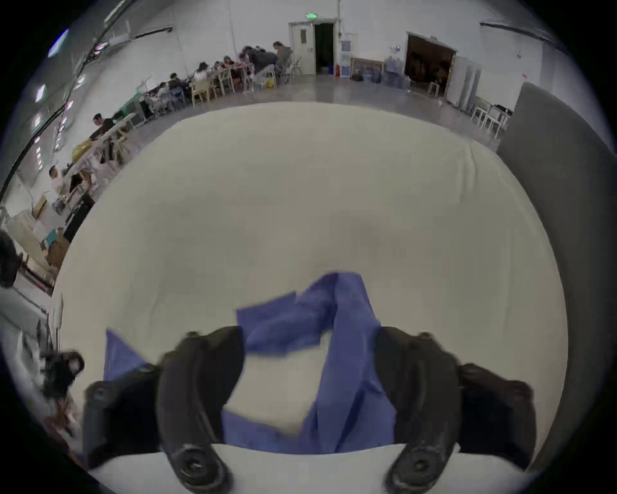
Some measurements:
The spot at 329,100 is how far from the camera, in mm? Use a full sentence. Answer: Seen from the camera, the spot at 329,100 lies at a depth of 2345 mm.
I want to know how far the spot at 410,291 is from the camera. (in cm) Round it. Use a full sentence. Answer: The spot at 410,291 sits 23 cm from the camera.
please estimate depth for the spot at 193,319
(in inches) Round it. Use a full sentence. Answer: The spot at 193,319 is at a depth of 9 in.
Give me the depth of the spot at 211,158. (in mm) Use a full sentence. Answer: In camera coordinates, the spot at 211,158 has a depth of 450 mm.
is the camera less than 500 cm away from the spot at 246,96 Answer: Yes
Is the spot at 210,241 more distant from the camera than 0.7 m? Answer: No
